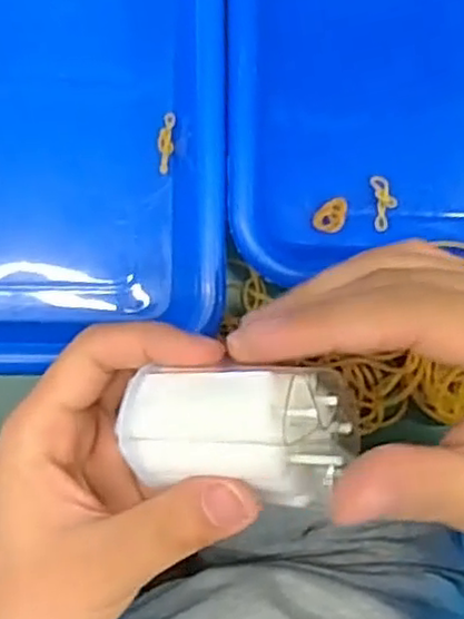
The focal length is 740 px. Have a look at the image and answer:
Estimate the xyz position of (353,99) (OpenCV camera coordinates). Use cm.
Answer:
(5.3, -9.3, 32.6)

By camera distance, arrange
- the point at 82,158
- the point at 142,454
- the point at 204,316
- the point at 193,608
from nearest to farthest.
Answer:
1. the point at 142,454
2. the point at 204,316
3. the point at 82,158
4. the point at 193,608

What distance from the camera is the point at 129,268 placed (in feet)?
1.041

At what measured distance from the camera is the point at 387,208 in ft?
1.065

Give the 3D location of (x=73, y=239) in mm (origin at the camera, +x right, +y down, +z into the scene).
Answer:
(-68, -30, 317)

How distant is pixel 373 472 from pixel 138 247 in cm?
16.6

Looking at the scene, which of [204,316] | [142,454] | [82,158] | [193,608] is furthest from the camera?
[193,608]

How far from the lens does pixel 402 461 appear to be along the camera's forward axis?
18.6 centimetres

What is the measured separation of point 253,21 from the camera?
0.301 metres

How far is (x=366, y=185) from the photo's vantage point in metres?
0.327

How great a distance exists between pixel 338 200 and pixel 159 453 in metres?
0.154

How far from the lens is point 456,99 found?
340 mm

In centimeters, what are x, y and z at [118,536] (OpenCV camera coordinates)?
(-3.4, 6.7, 22.4)

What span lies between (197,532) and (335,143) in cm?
18.5

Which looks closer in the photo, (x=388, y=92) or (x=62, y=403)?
(x=62, y=403)

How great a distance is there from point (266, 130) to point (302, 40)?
0.044m

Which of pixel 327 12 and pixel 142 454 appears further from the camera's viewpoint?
pixel 327 12

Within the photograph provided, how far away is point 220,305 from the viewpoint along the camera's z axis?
0.967 ft

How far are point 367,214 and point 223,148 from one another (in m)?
0.073

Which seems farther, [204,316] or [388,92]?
[388,92]

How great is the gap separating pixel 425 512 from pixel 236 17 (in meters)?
0.210

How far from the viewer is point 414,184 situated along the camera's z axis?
332 mm

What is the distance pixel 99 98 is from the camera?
0.323 metres
